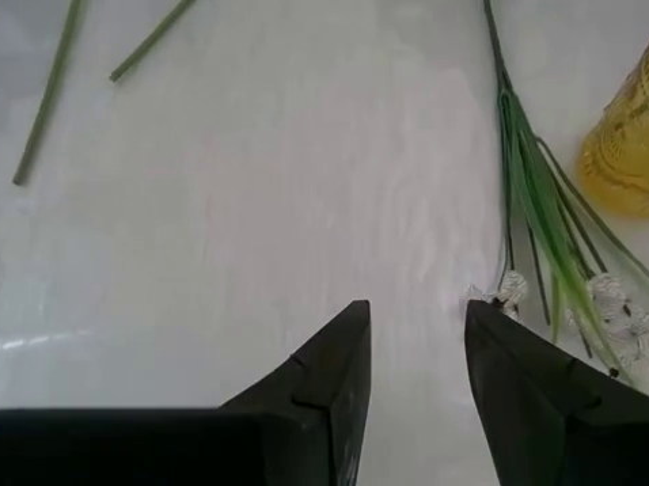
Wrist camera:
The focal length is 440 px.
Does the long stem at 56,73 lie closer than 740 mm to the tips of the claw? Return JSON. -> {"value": true}
